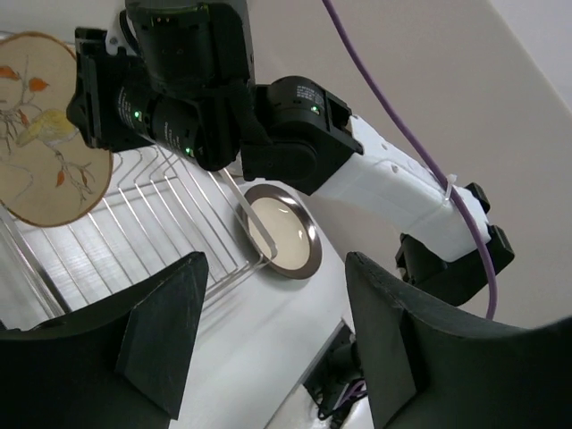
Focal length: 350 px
Prompt: Which thirds line would the painted bird have to cross the centre of the frame to reach: left or right?
Response: Right.

Prompt: Suppose the painted bird is slid to the left in the camera's view while the gripper stays still. Relative to the gripper, is the painted bird moving away from it or toward it?
Response: Away from it.

